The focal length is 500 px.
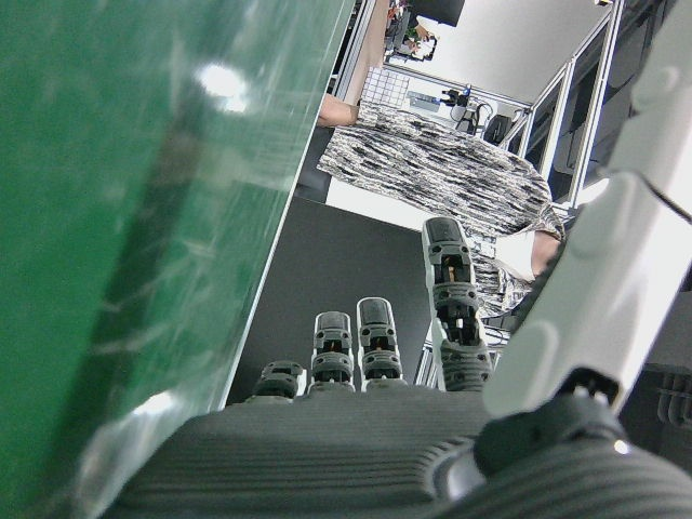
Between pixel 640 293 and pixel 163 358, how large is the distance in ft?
0.32

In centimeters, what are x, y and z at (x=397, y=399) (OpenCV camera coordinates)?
(0.9, 2.5, 9.3)

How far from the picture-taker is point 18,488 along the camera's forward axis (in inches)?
2.61

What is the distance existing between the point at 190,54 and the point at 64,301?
0.04m

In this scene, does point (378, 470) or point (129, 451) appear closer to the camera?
point (378, 470)

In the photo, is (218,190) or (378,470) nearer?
(378,470)

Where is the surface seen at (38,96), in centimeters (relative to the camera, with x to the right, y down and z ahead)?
(-2.9, -1.6, 4.7)

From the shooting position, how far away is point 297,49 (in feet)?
0.53

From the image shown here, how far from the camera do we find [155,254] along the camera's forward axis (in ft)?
0.30

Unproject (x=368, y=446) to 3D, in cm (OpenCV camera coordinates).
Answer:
(0.3, 2.8, 7.8)

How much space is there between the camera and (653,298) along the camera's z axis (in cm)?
6.7

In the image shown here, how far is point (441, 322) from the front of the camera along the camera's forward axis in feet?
0.62

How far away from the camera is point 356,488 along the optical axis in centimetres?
7.1

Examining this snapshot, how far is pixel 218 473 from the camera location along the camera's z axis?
0.245 ft

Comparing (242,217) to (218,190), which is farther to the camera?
(242,217)

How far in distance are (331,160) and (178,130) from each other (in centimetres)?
135.2

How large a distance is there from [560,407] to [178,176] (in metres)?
0.07

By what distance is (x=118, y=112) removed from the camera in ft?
0.20

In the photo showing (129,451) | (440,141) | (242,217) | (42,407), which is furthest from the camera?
(440,141)

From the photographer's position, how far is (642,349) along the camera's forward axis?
6.8 cm

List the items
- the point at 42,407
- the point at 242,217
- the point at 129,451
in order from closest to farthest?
the point at 42,407 < the point at 129,451 < the point at 242,217

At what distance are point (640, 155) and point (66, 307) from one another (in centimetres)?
8.1
